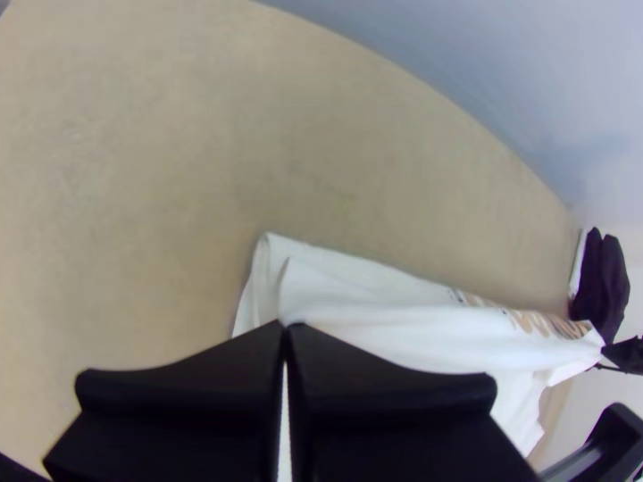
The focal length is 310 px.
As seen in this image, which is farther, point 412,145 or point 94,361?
point 412,145

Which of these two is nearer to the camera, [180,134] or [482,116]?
[180,134]

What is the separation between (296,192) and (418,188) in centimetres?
11.6

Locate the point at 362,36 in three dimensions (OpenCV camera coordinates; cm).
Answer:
(6.4, -28.0, 35.3)

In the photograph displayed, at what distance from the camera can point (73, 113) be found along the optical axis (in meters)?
0.134

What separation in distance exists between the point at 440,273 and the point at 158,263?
233 millimetres

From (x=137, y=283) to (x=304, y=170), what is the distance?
13.2cm

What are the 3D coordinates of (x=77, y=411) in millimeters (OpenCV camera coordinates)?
(-154, 112, 128)

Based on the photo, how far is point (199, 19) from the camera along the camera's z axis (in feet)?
0.562

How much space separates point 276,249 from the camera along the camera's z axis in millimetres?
192

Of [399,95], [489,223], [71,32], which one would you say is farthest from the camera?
[489,223]

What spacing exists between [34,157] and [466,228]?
36.7 centimetres

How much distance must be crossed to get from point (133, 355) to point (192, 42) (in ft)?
0.702

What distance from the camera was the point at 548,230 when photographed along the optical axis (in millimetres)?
417

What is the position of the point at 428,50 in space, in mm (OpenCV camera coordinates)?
(159, -267, 358)

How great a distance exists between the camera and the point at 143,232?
0.158m

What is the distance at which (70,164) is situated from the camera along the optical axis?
13.5 centimetres

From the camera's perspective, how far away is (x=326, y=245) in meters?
0.214

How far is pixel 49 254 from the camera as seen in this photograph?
0.421 ft

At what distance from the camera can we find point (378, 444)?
0.037 metres

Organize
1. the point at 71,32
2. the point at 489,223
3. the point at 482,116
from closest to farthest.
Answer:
the point at 71,32
the point at 489,223
the point at 482,116

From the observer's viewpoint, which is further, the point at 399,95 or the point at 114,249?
the point at 399,95

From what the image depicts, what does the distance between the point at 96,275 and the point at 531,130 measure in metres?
0.675
